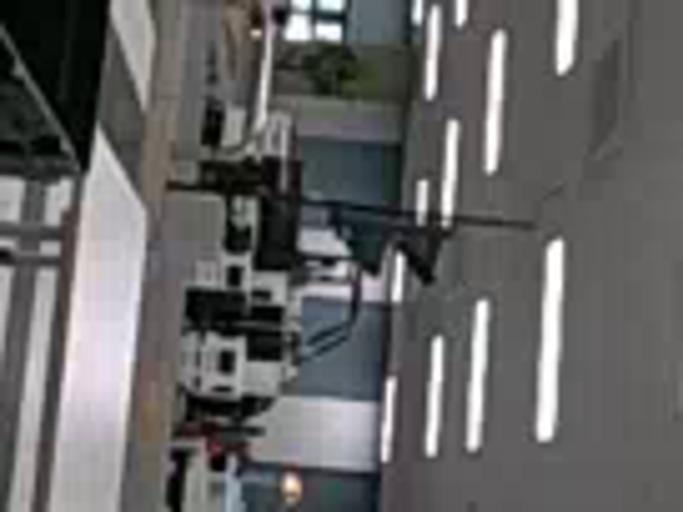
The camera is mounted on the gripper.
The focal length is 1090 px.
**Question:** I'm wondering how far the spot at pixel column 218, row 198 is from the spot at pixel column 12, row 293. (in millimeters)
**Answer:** 3493 mm

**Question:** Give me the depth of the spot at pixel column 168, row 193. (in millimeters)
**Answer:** 6953 mm

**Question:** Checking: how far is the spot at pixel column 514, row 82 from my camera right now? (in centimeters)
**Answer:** 884.4 cm

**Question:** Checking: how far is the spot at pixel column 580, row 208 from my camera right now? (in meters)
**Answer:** 6.857 m

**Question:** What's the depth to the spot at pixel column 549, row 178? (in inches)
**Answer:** 299.3 in

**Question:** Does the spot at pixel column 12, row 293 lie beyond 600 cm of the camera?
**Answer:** nope

